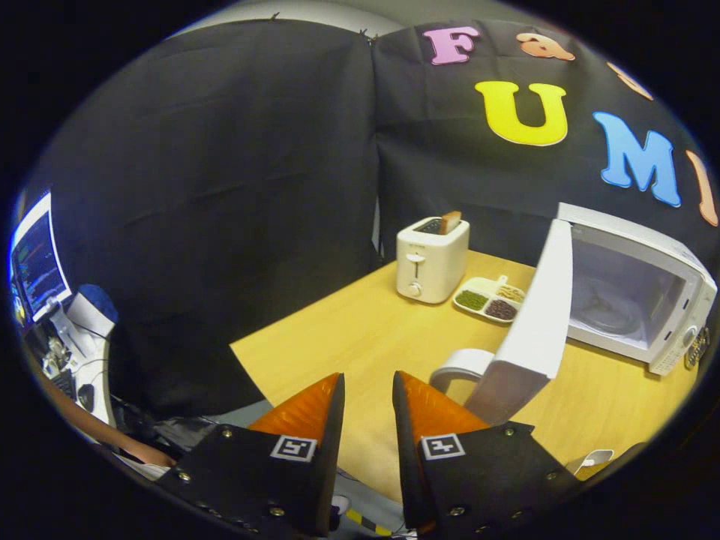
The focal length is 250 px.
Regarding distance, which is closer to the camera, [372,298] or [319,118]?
[372,298]

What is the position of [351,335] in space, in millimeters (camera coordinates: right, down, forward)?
(-17, 141, 446)

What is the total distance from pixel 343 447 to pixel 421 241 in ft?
1.362

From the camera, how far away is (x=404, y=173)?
905 mm

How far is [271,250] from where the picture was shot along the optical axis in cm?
77.9

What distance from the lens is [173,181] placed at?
1.619 ft

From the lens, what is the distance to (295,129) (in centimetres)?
66.9

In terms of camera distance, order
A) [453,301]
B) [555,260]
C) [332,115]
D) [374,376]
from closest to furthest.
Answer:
[555,260]
[374,376]
[453,301]
[332,115]

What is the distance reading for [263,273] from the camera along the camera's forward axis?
0.786 meters

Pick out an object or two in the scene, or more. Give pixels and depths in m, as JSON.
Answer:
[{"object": "toaster", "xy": [431, 259], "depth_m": 0.463}, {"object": "counter", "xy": [349, 337], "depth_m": 0.441}]

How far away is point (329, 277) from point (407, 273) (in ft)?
1.690

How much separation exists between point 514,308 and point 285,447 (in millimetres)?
535

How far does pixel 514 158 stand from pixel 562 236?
58.0 cm

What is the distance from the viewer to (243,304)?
766 mm

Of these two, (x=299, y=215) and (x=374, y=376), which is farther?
(x=299, y=215)

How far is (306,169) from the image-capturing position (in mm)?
757

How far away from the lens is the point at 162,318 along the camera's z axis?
58.5 centimetres

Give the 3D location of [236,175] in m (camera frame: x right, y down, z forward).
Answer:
(-0.369, -0.327, 0.616)
